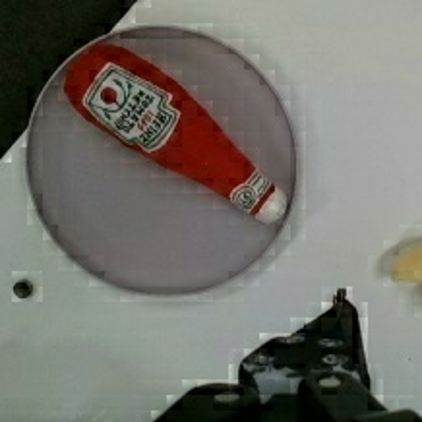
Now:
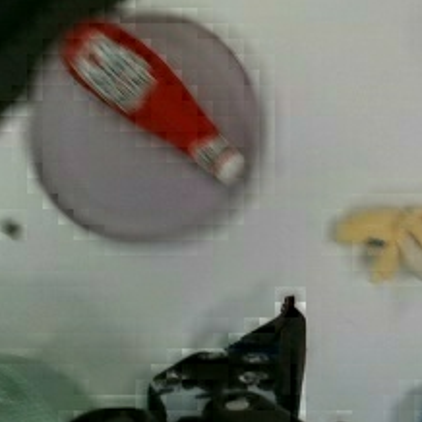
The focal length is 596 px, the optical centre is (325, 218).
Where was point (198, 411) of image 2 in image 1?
on the gripper
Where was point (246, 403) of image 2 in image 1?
on the gripper
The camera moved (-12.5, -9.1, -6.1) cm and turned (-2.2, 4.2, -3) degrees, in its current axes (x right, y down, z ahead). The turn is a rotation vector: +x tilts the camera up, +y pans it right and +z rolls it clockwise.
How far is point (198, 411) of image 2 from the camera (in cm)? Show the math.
Match in image 1: it moves with the camera, so can't triangulate
Estimated depth ≈ 10.6 cm
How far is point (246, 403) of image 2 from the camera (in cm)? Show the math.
Match in image 1: it moves with the camera, so can't triangulate
Estimated depth ≈ 10.2 cm
